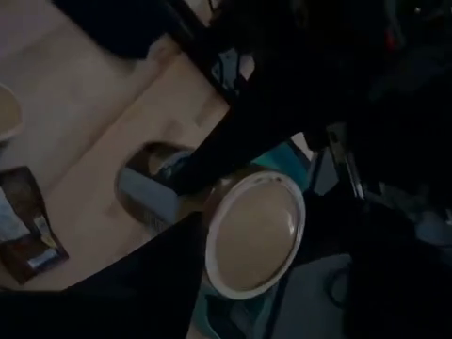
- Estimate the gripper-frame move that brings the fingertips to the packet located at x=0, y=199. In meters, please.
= left 0.284, down 0.089, forward 0.202
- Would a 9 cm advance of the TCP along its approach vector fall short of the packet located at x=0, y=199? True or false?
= True.
